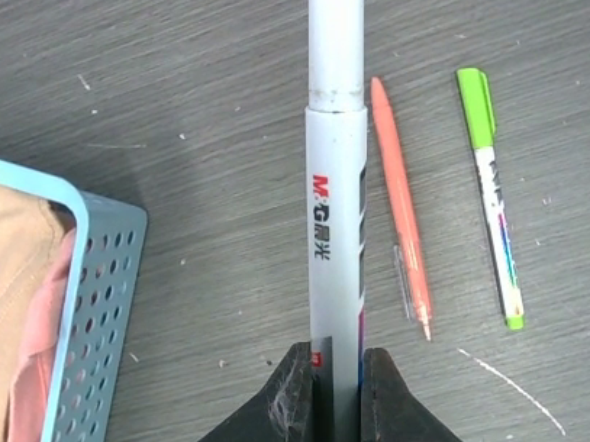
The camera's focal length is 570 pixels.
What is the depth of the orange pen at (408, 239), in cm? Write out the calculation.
True span: about 14.6 cm
Endpoints: (376, 76), (428, 339)
Span in pixels = sqrt((428 - 376)^2 + (339 - 76)^2) = 268 px
Distance = focal length * true span / span in pixels = 570 * 14.6 / 268 = 31.1 cm
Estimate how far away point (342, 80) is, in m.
0.092
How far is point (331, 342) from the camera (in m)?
0.114
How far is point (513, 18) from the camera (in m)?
0.294
